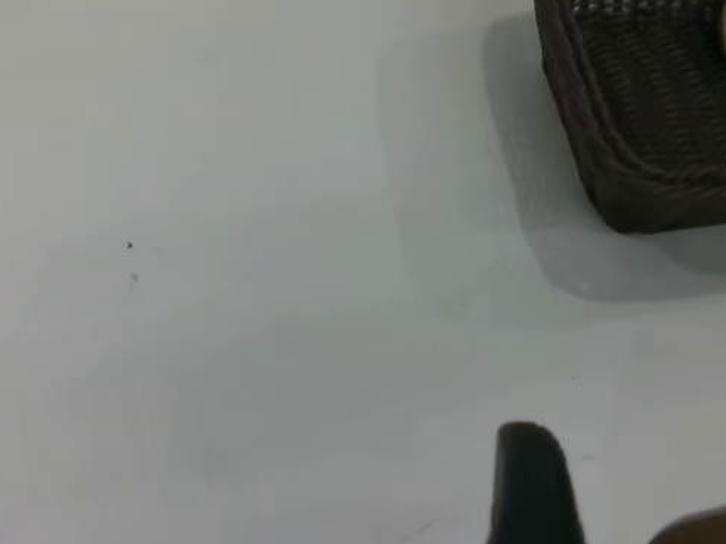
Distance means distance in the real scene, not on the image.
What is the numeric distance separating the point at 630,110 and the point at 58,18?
343 mm

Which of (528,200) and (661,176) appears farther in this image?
(528,200)

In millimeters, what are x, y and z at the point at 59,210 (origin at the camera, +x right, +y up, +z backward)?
(-164, 33, -496)

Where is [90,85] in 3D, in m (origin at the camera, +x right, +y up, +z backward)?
(-0.158, 0.109, -0.535)

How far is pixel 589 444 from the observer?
428 millimetres

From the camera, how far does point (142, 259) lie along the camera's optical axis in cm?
48.1

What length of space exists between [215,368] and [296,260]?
7.2cm

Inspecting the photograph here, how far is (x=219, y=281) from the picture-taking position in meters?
0.474

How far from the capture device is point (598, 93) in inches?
16.35

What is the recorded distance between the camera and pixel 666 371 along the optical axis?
44.4cm

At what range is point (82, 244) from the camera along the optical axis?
0.486 m

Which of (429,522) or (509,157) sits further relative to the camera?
(509,157)

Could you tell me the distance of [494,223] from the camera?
19.08 inches

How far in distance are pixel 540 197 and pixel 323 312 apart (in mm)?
135

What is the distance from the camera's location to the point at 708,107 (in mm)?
501

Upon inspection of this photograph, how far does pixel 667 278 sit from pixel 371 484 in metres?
0.186

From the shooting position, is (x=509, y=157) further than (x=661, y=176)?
Yes

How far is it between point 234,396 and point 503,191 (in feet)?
0.597

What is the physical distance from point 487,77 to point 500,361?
7.01 inches

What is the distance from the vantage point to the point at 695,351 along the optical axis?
449 mm

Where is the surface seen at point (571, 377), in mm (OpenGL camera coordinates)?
(103, -52, -444)
